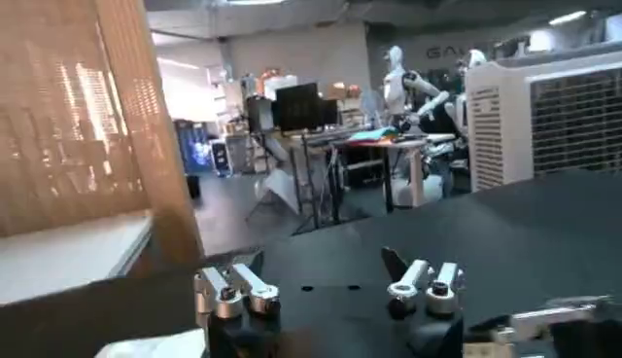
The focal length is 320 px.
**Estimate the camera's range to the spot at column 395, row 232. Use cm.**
Roughly 61.2 cm from the viewpoint.

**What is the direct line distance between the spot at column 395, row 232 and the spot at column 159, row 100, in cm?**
79.0 cm or so.

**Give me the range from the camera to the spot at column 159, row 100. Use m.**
It's 0.969 m away.

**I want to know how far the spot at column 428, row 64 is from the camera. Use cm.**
Its depth is about 606.9 cm.

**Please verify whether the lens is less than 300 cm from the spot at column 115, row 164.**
yes

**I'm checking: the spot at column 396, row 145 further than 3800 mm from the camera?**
no

